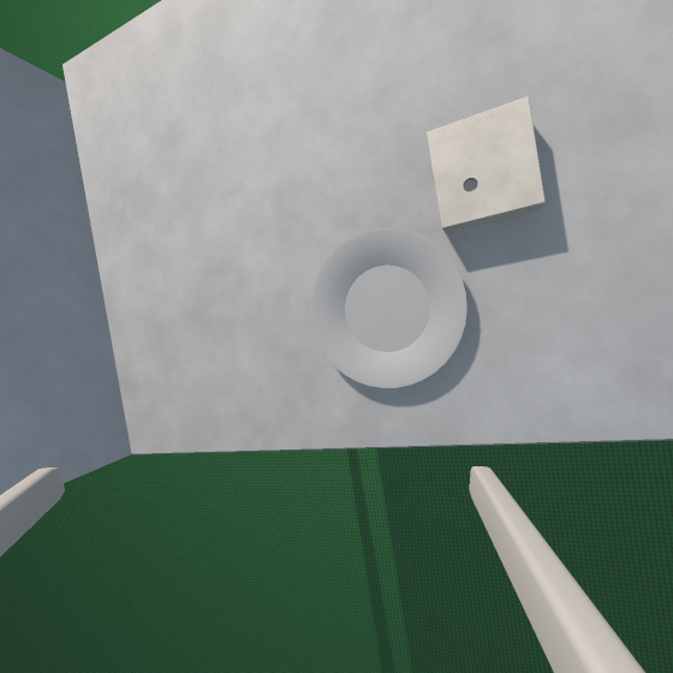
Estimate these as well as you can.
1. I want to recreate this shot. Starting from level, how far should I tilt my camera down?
About 68 degrees
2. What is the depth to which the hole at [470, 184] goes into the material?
About 0.6 centimetres
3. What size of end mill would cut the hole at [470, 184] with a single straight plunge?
About 1.1 centimetres
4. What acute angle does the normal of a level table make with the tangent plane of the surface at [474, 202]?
About 90 degrees
